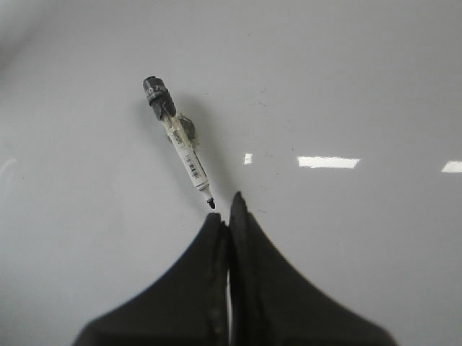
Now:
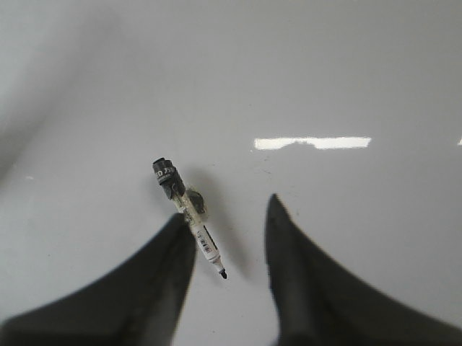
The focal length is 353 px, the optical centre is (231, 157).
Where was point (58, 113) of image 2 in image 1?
[46, 30]
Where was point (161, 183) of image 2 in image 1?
[151, 101]
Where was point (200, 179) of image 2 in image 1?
[192, 107]
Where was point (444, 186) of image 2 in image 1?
[443, 127]
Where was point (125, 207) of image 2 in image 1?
[110, 132]
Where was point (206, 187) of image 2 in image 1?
[197, 116]
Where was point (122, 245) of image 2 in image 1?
[104, 172]
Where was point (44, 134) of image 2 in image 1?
[29, 50]
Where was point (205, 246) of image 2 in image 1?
[194, 171]
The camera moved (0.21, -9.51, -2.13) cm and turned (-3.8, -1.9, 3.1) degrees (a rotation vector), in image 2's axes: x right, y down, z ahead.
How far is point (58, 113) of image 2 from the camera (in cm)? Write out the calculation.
In image 1: (46, 30)
Lens distortion: small
Corrected for the turn = (46, 30) rotated by (3.8, 1.9, -3.1) degrees = (49, 15)
Parallax in y = 15 - 113 = -98 px
Pixels from centre = 15 - 157 = -142 px
Depth = (focal length × move down - pixels from centre × move ahead) / parallax = (353 × (-9.51) - (-142) × (-2.13)) / (-98) = (-3357.03 - 302.46) / (-98) = -3659.49 / (-98) = 37.3 cm
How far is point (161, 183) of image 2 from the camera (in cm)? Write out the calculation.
In image 1: (151, 101)
Lens distortion: small
Corrected for the turn = (151, 101) rotated by (3.8, 1.9, -3.1) degrees = (159, 81)
Parallax in y = 81 - 183 = -102 px
Pixels from centre = 81 - 157 = -76 px
Depth = (focal length × move down - pixels from centre × move ahead) / parallax = (353 × (-9.51) - (-76) × (-2.13)) / (-102) = (-3357.03 - 161.88) / (-102) = -3518.91 / (-102) = 34.5 cm
